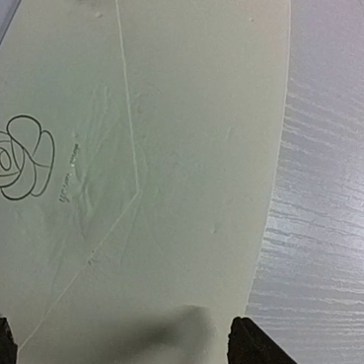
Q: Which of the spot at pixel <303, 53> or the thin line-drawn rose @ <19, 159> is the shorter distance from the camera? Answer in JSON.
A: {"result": "thin line-drawn rose @ <19, 159>"}
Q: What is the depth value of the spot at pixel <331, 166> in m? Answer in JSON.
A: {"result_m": 0.136}
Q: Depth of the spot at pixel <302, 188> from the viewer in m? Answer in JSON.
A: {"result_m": 0.130}
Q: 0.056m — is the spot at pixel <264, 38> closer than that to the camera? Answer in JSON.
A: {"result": false}
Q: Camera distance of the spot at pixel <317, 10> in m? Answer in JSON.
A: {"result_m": 0.144}
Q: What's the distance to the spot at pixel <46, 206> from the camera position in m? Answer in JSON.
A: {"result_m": 0.096}
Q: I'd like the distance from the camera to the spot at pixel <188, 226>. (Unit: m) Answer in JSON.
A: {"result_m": 0.112}
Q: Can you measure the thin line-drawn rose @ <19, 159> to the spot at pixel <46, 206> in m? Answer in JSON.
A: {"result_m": 0.017}
